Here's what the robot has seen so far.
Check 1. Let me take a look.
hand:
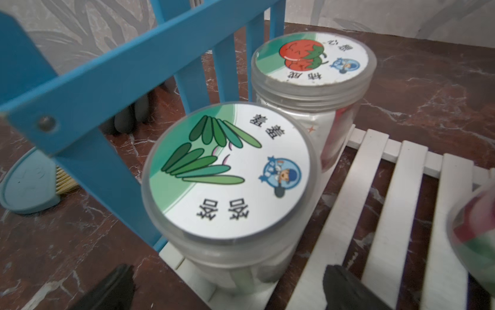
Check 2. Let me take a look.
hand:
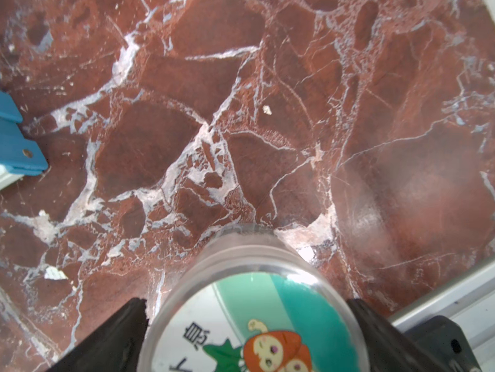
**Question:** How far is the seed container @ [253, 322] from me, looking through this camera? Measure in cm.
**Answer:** 6.8 centimetres

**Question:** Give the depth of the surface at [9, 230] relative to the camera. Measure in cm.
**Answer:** 15.3 centimetres

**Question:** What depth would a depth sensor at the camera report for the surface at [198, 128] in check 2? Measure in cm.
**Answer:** 16.2 centimetres

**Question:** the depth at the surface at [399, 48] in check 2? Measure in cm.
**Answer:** 17.1 centimetres

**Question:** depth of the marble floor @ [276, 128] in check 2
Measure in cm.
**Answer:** 16.5 centimetres

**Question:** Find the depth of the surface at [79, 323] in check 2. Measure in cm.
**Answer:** 15.4 centimetres

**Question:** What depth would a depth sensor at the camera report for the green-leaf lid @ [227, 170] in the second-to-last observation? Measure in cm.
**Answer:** 9.0 centimetres

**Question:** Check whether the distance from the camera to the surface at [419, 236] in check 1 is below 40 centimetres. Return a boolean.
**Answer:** true

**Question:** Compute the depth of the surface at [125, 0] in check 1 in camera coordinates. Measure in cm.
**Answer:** 49.0 centimetres

